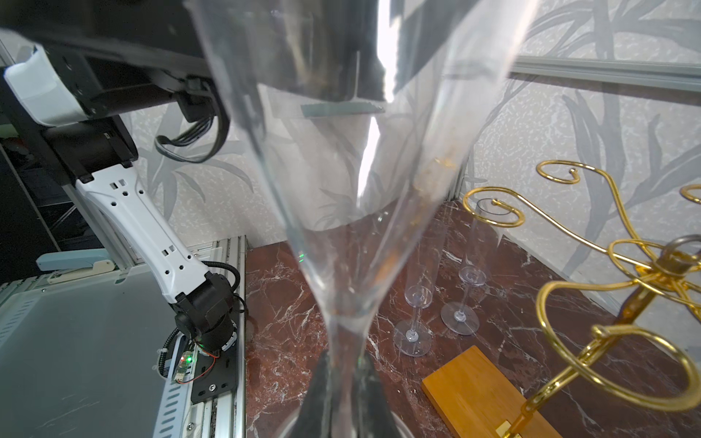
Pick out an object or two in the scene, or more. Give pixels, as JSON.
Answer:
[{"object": "wine glass", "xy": [356, 228]}]

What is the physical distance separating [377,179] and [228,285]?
1.316 feet

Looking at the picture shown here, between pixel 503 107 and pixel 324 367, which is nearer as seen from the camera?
pixel 324 367

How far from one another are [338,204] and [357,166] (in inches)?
0.61

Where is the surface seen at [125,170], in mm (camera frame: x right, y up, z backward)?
(-297, 65, -339)

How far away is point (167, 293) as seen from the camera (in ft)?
1.194

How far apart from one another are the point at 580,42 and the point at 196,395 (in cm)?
93.4

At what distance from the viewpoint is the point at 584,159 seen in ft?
1.712

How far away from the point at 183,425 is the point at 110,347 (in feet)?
0.788

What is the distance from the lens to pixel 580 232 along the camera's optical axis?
1.821ft

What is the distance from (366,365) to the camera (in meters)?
0.081

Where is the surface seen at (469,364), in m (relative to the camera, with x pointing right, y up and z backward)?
(0.213, -0.222, -0.408)

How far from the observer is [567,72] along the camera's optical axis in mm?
497

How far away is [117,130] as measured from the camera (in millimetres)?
325

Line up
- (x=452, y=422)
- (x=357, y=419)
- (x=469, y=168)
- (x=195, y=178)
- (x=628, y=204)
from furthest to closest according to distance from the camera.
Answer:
(x=469, y=168)
(x=195, y=178)
(x=628, y=204)
(x=452, y=422)
(x=357, y=419)

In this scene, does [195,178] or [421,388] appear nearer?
[421,388]

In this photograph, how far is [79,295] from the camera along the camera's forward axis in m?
0.584

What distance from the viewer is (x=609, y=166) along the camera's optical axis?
486 millimetres
